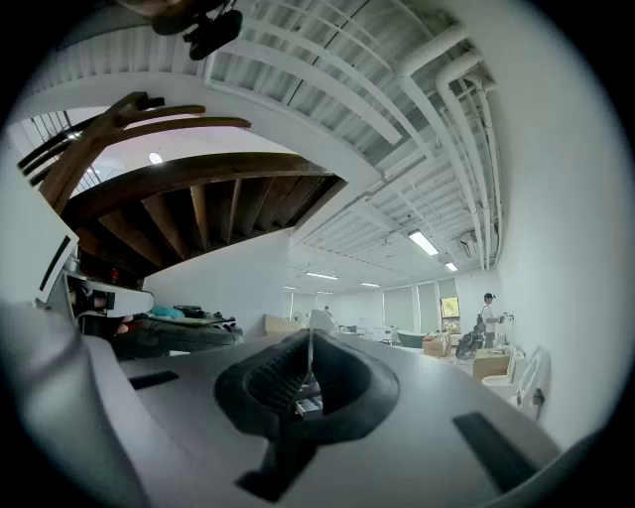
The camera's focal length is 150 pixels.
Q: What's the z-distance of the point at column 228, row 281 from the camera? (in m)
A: approx. 1.67 m
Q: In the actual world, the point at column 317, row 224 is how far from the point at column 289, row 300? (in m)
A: approx. 5.16 m
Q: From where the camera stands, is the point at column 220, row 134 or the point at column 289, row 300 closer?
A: the point at column 220, row 134
